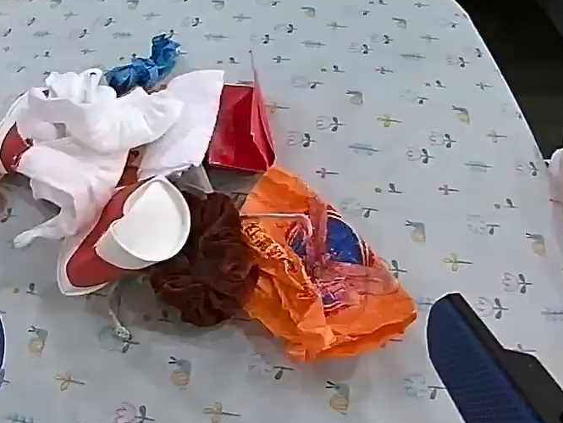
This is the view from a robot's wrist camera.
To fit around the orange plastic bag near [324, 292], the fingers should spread 8.5cm.
